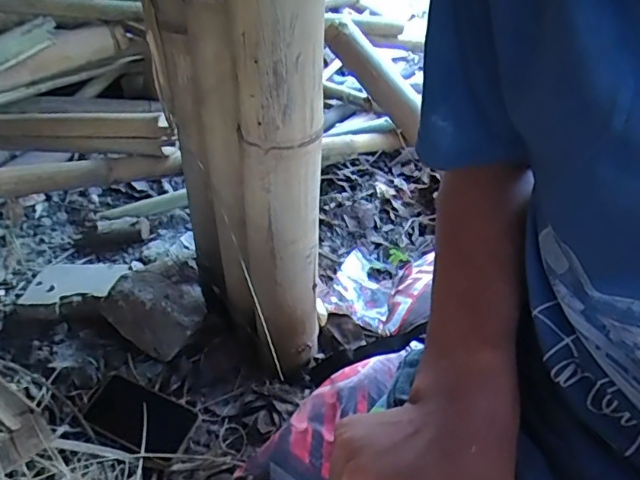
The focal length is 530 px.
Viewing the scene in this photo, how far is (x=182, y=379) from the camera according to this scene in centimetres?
76.5

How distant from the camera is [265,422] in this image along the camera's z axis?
2.361ft

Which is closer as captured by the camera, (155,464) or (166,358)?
(155,464)

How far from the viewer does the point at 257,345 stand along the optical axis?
77.2 centimetres

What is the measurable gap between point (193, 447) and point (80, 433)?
5.79 inches

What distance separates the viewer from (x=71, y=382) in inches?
28.94

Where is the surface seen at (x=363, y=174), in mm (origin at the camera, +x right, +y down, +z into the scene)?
(94, -144, 1154)

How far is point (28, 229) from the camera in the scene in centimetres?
95.5

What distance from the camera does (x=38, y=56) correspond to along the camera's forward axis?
2.792 feet

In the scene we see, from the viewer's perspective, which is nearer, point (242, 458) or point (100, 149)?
point (242, 458)

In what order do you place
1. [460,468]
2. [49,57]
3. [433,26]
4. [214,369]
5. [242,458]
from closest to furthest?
[460,468] → [433,26] → [242,458] → [214,369] → [49,57]

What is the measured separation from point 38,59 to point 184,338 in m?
0.517

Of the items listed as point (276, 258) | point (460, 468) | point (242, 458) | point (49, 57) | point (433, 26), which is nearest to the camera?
point (460, 468)

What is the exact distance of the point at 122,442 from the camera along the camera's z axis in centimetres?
68.6

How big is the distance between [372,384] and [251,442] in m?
0.285

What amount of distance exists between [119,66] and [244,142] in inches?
26.56

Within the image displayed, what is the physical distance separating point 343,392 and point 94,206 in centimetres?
72.8

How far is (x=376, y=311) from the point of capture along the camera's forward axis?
33.03 inches

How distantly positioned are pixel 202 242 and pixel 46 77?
42.3 centimetres

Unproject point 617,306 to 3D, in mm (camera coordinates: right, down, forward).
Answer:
(133, 30, 236)

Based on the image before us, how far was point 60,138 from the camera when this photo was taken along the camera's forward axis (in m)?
0.796

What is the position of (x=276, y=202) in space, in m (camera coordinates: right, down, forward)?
(-0.047, -0.041, 0.570)

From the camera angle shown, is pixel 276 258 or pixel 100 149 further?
pixel 100 149
